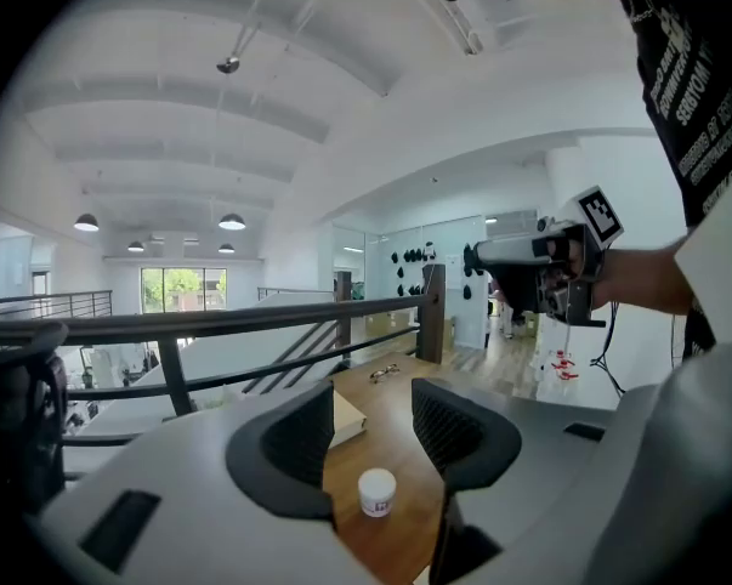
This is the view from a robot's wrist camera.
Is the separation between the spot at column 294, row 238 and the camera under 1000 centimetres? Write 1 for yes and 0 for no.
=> 1
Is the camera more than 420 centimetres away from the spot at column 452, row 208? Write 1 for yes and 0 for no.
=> 0
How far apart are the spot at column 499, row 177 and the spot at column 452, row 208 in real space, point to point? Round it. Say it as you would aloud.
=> one hundred two centimetres
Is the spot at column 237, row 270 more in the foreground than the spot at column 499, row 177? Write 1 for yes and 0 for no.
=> 0
